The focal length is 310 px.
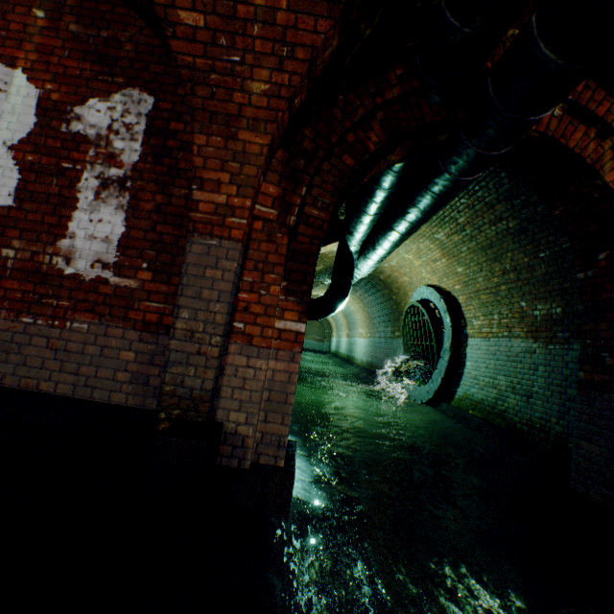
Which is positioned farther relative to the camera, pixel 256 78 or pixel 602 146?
pixel 602 146

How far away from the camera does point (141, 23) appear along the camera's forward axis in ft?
9.99

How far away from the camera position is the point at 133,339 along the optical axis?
2742 mm

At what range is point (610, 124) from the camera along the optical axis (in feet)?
9.71

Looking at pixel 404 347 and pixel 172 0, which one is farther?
pixel 404 347

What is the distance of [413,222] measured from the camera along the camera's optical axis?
16.5ft

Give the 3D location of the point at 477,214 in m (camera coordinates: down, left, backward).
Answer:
(-1.72, -3.17, -5.71)

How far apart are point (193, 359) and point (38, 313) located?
151cm

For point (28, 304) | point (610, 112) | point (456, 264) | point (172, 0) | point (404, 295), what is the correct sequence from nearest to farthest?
point (172, 0)
point (28, 304)
point (610, 112)
point (456, 264)
point (404, 295)

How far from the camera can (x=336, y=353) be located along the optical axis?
98.8ft

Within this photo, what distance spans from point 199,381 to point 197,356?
206mm

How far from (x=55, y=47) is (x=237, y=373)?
3633 millimetres

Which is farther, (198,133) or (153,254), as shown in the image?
(153,254)

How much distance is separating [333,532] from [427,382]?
6699mm

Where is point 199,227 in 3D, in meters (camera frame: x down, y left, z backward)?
(-0.68, 0.93, -2.64)

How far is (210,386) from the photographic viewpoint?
2.54 metres

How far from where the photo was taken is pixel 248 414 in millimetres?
2609

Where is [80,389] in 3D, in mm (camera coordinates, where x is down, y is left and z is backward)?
(718, 1985, -2686)

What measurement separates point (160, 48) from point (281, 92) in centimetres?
153

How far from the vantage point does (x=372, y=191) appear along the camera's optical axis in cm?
506

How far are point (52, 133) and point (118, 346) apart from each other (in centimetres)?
213

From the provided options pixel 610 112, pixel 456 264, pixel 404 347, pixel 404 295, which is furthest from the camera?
pixel 404 295

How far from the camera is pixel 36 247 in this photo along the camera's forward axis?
2.80m
